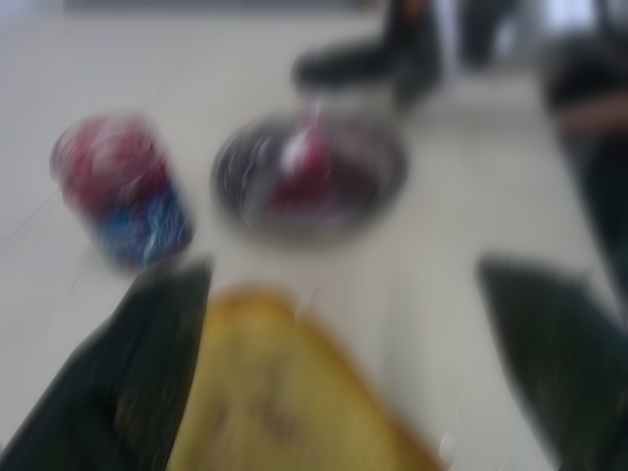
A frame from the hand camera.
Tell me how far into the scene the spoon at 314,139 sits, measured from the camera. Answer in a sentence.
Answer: The depth is 30.7 centimetres.
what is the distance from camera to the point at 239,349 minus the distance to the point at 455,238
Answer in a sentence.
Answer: My estimate is -6.7 centimetres.
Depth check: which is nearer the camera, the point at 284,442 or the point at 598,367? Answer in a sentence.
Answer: The point at 598,367 is nearer.
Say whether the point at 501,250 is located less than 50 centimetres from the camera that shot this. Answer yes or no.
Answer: Yes.
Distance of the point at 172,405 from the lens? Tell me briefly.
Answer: Roughly 7.4 centimetres from the viewpoint.
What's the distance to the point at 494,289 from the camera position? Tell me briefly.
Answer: About 9.4 centimetres.
